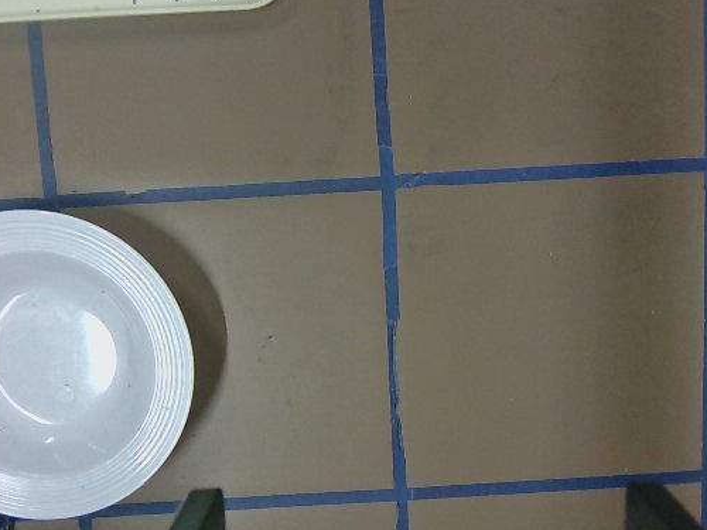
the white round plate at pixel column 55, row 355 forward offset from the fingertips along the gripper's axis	0.327 metres
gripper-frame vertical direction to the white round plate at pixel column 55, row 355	down
